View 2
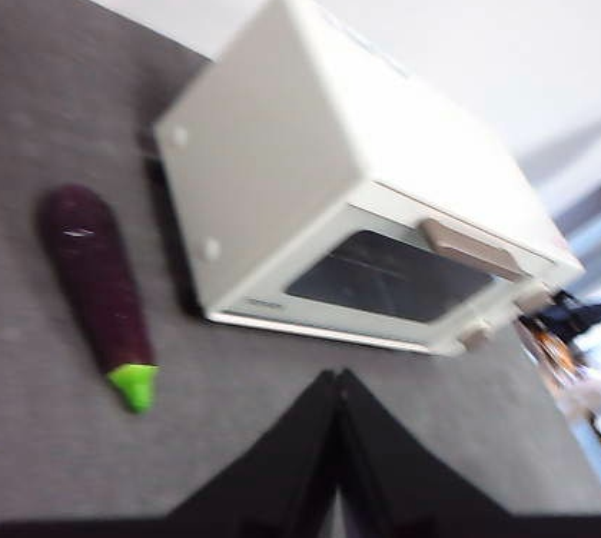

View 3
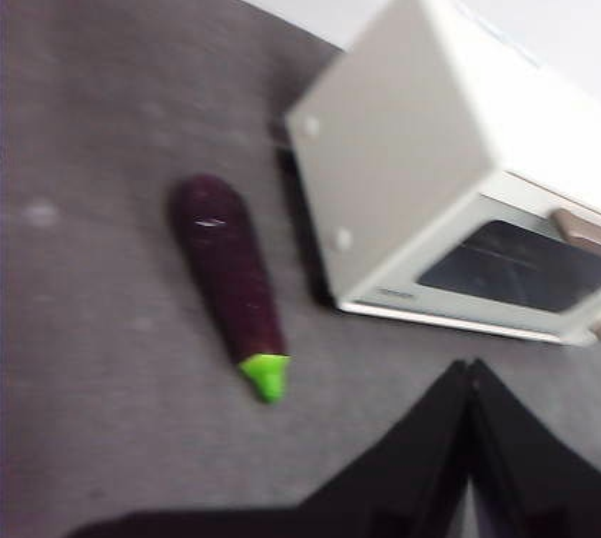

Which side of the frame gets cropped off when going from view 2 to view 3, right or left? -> right
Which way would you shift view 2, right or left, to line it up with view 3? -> right
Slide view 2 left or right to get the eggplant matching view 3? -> right
